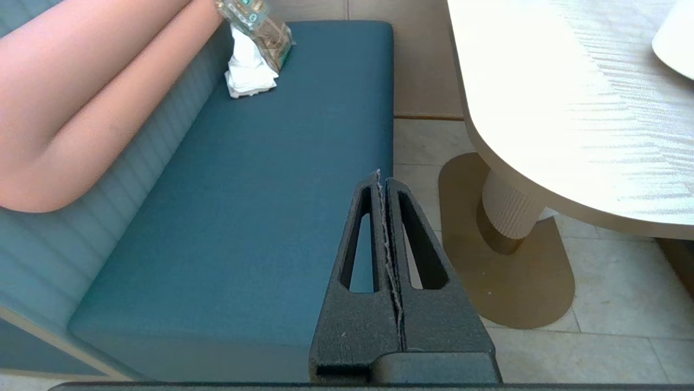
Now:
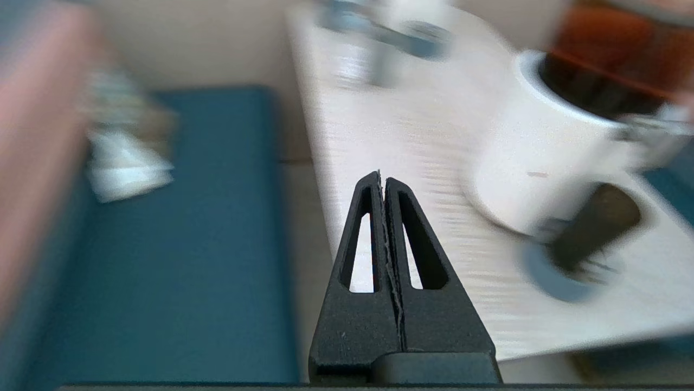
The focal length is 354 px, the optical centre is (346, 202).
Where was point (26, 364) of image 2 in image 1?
[133, 210]
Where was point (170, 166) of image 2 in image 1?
[276, 74]
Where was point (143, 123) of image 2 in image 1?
[258, 27]
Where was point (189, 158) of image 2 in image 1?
[298, 71]
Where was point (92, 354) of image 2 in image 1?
[186, 214]
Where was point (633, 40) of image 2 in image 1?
out of view
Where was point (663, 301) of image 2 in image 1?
out of view
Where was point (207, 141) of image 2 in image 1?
[317, 59]
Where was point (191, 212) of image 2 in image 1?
[294, 113]
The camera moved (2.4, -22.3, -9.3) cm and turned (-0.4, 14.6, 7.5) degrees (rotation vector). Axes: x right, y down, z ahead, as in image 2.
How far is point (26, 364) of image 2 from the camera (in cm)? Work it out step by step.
Match in image 1: (133, 210)
Lens distortion: small
Corrected for the turn = (133, 210) rotated by (0.4, -14.6, -7.5) degrees = (-12, 250)
Parallax in y = 250 − 364 = -114 px
Pixels from centre = 250 − 202 = 48 px
Depth = (focal length × move down − pixels from centre × move ahead) ÷ parallax = (354 × (-22.3) − 48 × (-9.3)) ÷ (-114) = (-7894.2 − (-446.4)) ÷ (-114) = -7447.8 ÷ (-114) = 65.3 cm
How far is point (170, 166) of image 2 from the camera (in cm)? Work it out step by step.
Match in image 1: (276, 74)
Lens distortion: small
Corrected for the turn = (276, 74) rotated by (0.4, -14.6, -7.5) degrees = (156, 76)
Parallax in y = 76 − 166 = -90 px
Pixels from centre = 76 − 202 = -126 px
Depth = (focal length × move down − pixels from centre × move ahead) ÷ parallax = (354 × (-22.3) − (-126) × (-9.3)) ÷ (-90) = (-7894.2 − 1171.8) ÷ (-90) = -9066 ÷ (-90) = 100.7 cm
